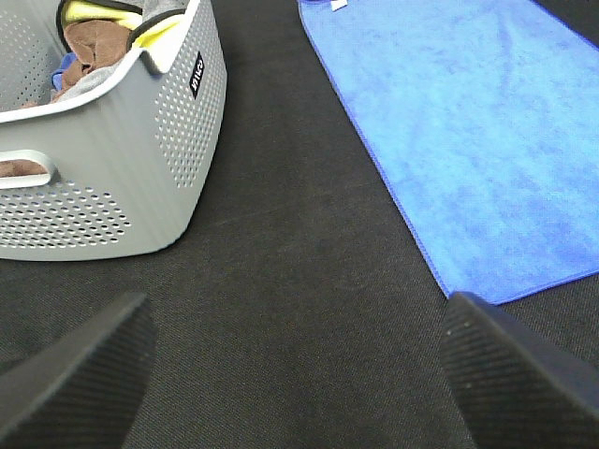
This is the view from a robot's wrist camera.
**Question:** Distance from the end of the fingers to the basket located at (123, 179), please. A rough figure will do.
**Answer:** Roughly 29 cm.

